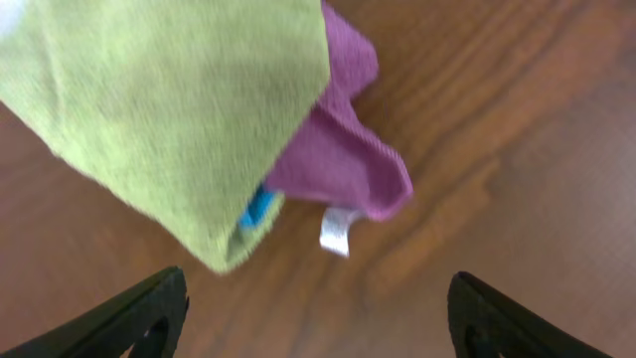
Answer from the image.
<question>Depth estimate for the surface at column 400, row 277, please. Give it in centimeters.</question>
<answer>around 19.5 cm</answer>
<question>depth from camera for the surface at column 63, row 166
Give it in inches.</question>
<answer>around 9.4 in</answer>
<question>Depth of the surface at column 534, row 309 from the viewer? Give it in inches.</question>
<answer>around 7.2 in</answer>
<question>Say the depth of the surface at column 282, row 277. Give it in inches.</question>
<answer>around 8.0 in</answer>
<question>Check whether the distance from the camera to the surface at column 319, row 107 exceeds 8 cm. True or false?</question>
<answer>true</answer>
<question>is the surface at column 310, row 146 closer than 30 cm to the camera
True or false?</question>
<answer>true</answer>
